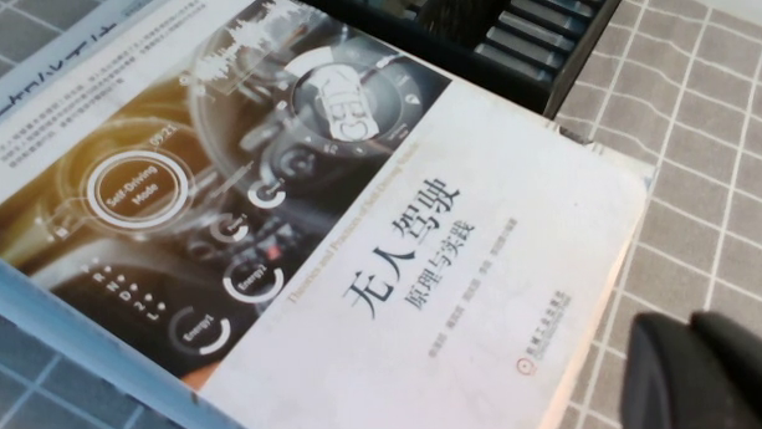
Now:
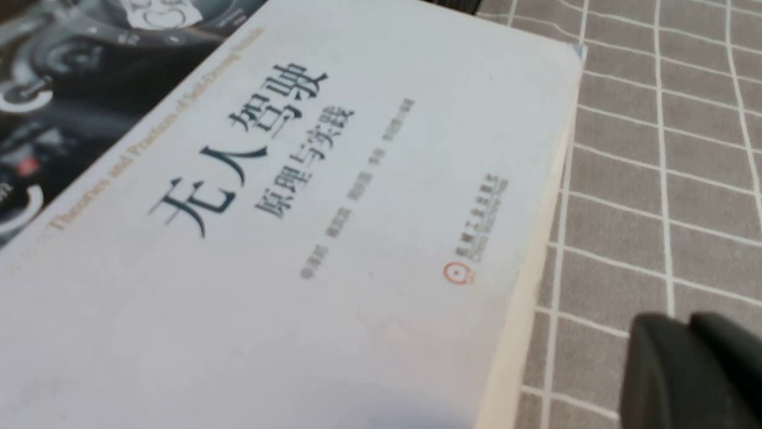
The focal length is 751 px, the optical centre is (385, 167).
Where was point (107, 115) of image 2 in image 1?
[318, 214]
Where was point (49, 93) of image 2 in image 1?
[283, 193]
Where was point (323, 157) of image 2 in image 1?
[450, 263]
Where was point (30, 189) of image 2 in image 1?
[276, 271]
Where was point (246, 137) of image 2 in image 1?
[402, 241]
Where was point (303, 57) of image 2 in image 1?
[444, 173]
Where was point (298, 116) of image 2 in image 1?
[437, 227]
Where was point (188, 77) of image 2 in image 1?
[367, 186]
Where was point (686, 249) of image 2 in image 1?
[724, 305]
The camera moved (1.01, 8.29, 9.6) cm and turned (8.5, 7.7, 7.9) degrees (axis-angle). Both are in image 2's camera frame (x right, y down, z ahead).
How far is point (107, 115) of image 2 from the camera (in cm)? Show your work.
Same point in image 1: (318, 214)
Lens distortion: small
With the camera's turn undone = (318, 214) rotated by (-8.5, -7.7, -7.9) degrees = (227, 346)
Parallax in y = 346 - 115 = 231 px
Pixels from centre = 346 - 167 = 179 px
Depth = (focal length * move down - pixels from centre * move ahead) / parallax = (751 * 8.29 - 179 * 9.6) / 231 = (6225.79 - 1718.4) / 231 = 4507.39 / 231 = 19.5 cm
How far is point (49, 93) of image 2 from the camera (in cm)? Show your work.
Same point in image 1: (283, 193)
Lens distortion: small
With the camera's turn undone = (283, 193) rotated by (-8.5, -7.7, -7.9) degrees = (188, 330)
Parallax in y = 330 - 93 = 237 px
Pixels from centre = 330 - 167 = 163 px
Depth = (focal length * move down - pixels from centre * move ahead) / parallax = (751 * 8.29 - 163 * 9.6) / 237 = (6225.79 - 1564.8) / 237 = 4660.99 / 237 = 19.7 cm
